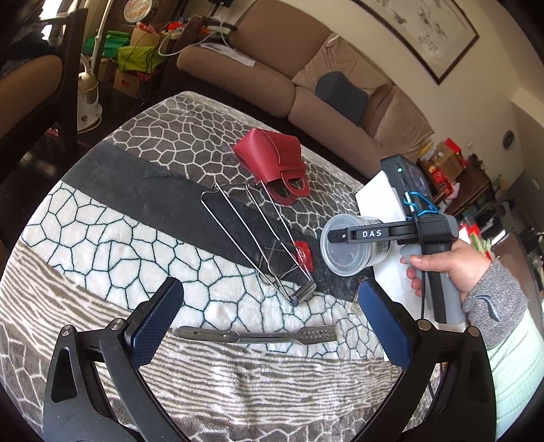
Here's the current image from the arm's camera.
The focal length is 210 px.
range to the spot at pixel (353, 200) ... 49 cm
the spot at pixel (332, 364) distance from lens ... 21 cm
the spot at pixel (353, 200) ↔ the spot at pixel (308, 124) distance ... 57 cm
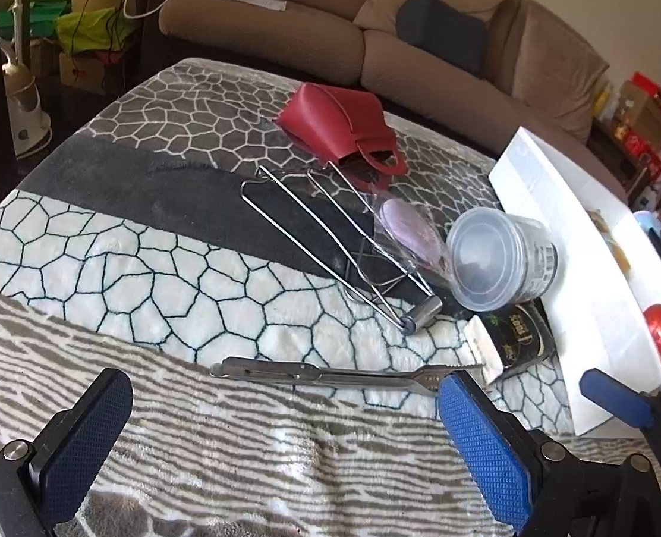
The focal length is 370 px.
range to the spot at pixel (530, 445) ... 7 cm
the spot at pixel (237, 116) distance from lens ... 38 cm
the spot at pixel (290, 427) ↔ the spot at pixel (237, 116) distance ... 34 cm
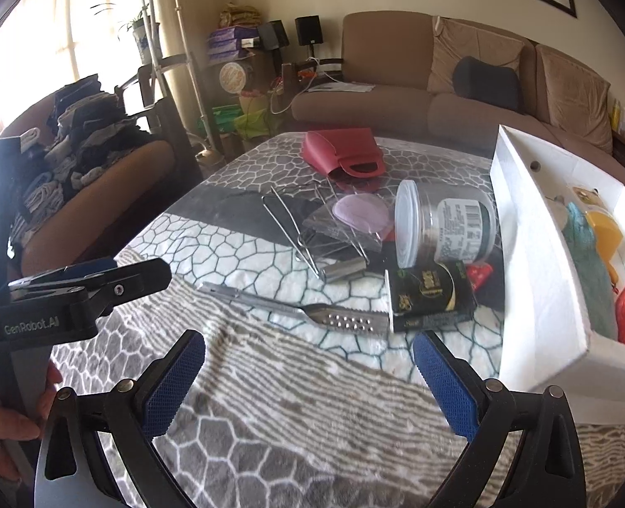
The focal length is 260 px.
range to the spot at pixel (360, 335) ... 20 cm
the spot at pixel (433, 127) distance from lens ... 79 cm
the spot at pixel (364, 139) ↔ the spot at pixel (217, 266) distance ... 28 cm
